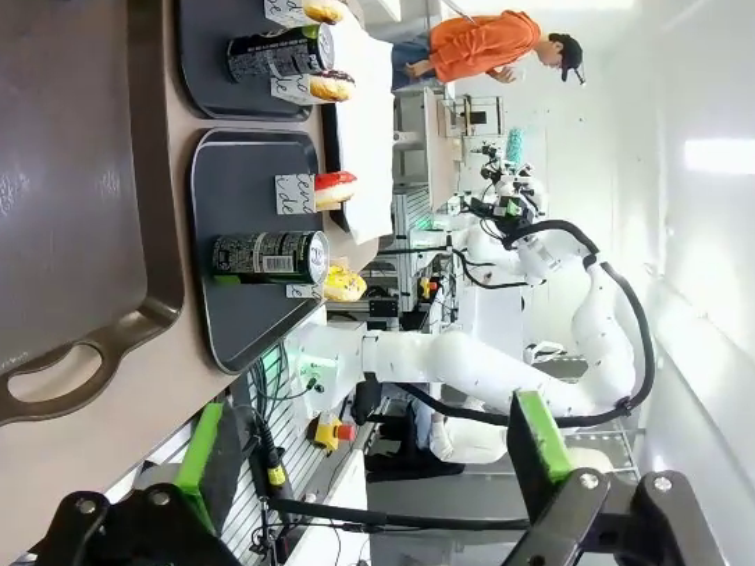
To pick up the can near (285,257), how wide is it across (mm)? Just about 50 millimeters.
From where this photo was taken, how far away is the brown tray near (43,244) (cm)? I'd estimate 28.7 centimeters.
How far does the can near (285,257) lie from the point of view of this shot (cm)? It's about 47.1 centimeters away.
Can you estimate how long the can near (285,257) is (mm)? It measures roughly 116 millimeters.
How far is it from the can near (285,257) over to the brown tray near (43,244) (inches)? Estimated: 9.1 inches.
